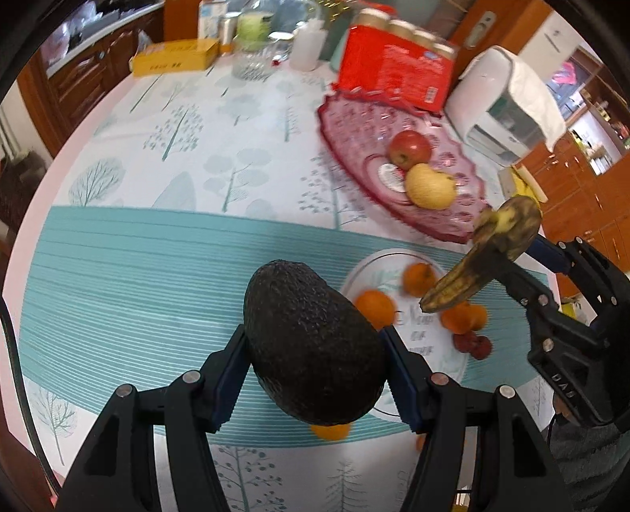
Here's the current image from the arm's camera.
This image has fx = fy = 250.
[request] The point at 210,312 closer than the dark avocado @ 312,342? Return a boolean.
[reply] False
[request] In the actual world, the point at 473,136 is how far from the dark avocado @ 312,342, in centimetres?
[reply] 66.3 centimetres
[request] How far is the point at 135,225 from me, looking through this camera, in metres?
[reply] 0.216 metres
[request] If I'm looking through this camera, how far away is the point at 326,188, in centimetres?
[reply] 30.0 centimetres
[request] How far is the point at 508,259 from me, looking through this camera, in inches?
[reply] 4.6 inches
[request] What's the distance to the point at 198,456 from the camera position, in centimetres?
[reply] 4.0 centimetres
